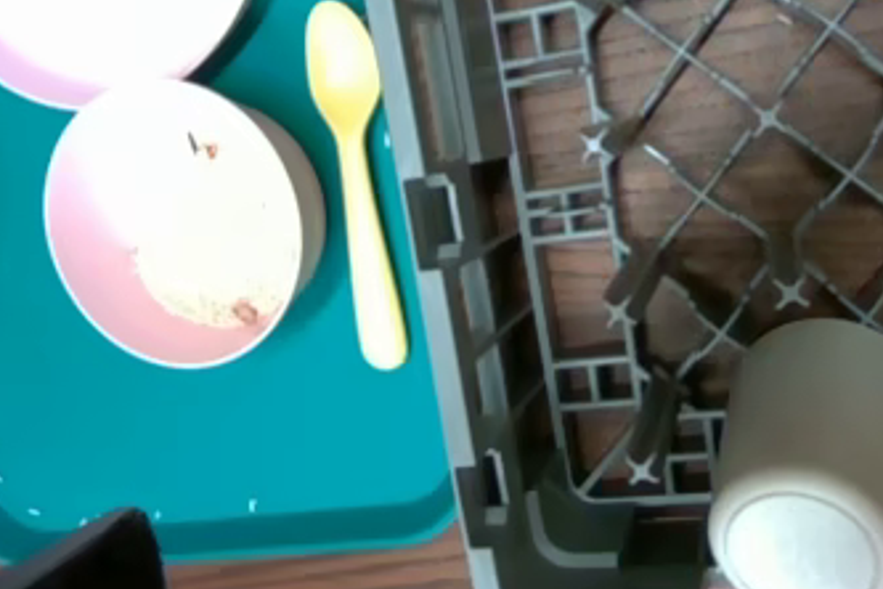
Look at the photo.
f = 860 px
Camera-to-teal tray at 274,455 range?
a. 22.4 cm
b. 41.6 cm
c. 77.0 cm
b. 41.6 cm
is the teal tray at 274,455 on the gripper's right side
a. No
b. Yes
a. No
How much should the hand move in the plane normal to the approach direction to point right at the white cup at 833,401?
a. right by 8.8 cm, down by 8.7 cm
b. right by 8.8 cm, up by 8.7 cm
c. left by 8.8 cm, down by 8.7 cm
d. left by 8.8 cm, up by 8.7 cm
a. right by 8.8 cm, down by 8.7 cm
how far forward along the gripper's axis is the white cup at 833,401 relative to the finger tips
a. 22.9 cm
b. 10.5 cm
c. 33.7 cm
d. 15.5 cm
d. 15.5 cm
